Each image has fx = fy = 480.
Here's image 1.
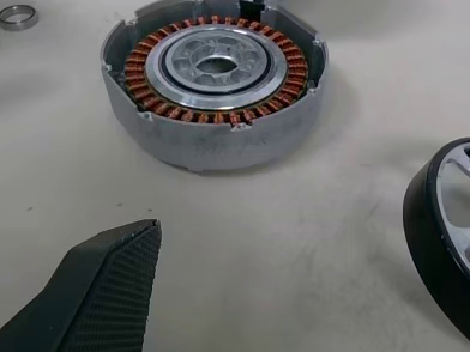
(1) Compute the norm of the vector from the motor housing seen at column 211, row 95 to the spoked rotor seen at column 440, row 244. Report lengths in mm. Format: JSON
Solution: {"result_mm": 103}
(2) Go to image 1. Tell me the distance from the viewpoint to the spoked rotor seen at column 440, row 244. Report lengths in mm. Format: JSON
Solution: {"result_mm": 125}
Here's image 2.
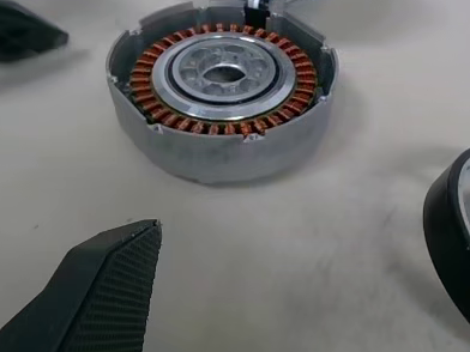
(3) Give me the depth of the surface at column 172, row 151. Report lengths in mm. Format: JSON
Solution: {"result_mm": 173}
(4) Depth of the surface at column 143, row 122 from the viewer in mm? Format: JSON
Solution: {"result_mm": 171}
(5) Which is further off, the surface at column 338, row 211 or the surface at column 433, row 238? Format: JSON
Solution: {"result": "surface at column 338, row 211"}
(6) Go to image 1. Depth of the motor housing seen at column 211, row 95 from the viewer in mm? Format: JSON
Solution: {"result_mm": 187}
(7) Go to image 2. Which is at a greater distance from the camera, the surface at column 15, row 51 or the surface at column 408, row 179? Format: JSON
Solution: {"result": "surface at column 15, row 51"}
